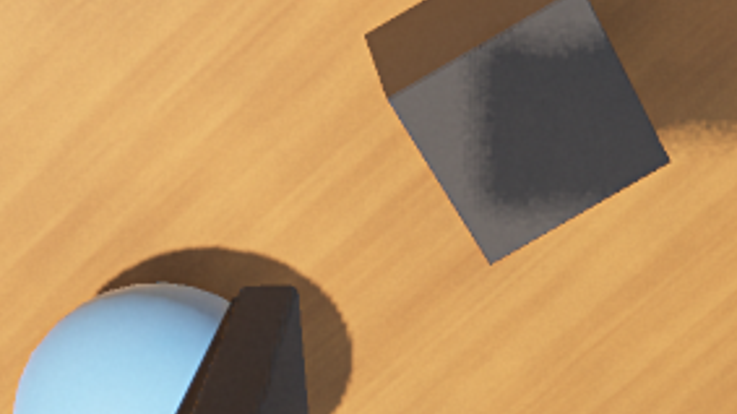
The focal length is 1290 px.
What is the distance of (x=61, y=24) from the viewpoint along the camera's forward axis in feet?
0.885

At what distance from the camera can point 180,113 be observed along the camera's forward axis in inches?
11.03

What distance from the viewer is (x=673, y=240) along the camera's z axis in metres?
0.306

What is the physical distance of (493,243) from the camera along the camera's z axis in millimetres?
254

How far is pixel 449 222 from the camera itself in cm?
29.7

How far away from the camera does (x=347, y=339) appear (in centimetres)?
30.7

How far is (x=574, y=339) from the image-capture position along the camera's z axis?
31.4cm
